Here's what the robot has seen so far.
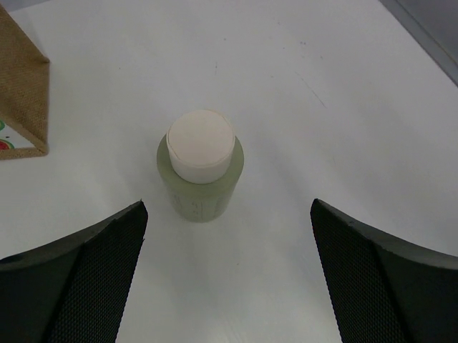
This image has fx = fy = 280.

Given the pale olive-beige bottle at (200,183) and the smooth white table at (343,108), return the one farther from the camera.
The smooth white table.
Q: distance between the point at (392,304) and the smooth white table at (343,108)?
36.1 cm.
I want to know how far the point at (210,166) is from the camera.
18.8 cm.
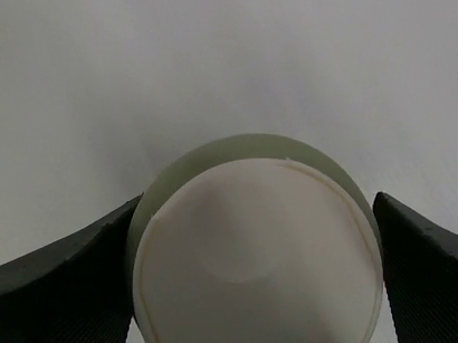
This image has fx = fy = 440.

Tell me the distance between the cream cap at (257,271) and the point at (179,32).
18.0 cm.
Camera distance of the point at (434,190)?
23.0 cm.
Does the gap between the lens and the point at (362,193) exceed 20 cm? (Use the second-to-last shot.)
Yes.
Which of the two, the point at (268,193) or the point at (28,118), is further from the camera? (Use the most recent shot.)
The point at (28,118).
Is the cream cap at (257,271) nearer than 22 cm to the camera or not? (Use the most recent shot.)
Yes.
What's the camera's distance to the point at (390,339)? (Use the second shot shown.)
22.5 cm.
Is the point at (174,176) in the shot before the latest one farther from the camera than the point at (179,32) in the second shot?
No.
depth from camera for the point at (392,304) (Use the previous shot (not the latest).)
7.5 cm.
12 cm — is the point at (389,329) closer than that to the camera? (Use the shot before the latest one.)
Yes.
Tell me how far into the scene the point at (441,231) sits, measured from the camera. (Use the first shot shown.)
34.9 cm.
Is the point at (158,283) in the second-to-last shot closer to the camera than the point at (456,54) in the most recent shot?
No.
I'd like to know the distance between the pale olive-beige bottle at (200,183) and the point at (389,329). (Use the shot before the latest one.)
15.0 cm.
